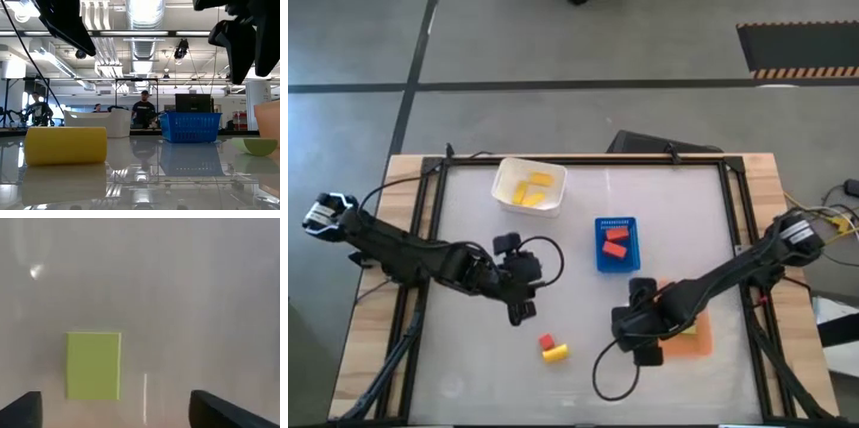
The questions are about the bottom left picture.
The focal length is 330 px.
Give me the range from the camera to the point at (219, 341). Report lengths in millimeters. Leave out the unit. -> 206
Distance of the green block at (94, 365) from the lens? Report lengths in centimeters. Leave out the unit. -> 17.9
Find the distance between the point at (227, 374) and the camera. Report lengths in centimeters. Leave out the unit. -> 20.9
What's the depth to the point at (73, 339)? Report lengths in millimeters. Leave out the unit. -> 178
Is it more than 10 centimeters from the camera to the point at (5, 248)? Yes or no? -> yes
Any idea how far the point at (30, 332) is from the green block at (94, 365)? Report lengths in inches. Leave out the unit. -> 1.6
